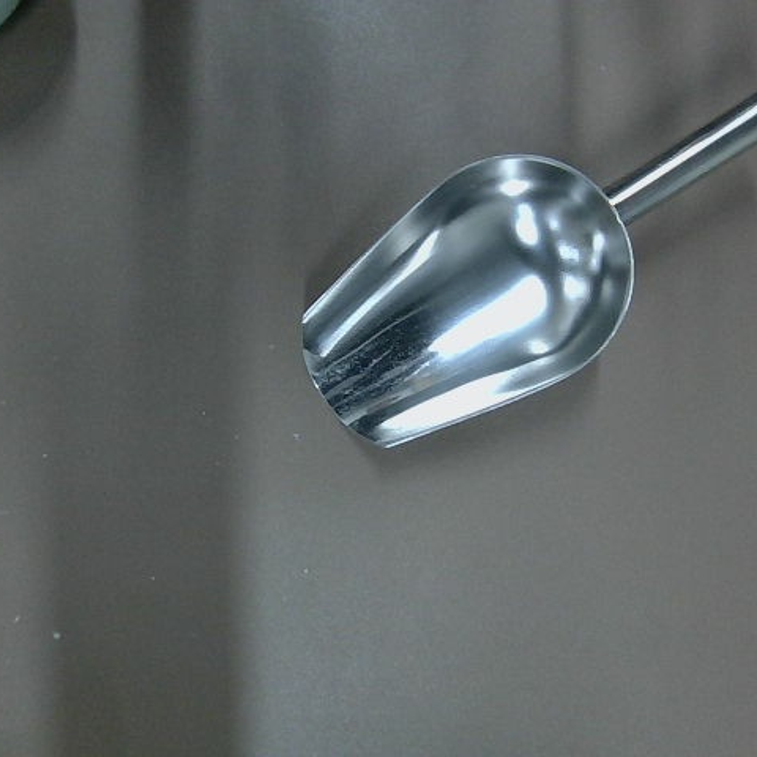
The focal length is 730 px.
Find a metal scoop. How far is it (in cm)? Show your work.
Location: (499, 284)
Edge pixels: (496, 158), (627, 304)
Apparent span = sqrt((627 - 496)^2 + (304 - 158)^2) = 196 px
Real span: about 8.1 cm
Depth = focal length * real span / apparent span = 730 * 8.1 / 196 = 30.2 cm
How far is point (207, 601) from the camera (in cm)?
33.5
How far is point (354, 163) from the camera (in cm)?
33.4
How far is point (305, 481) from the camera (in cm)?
33.6
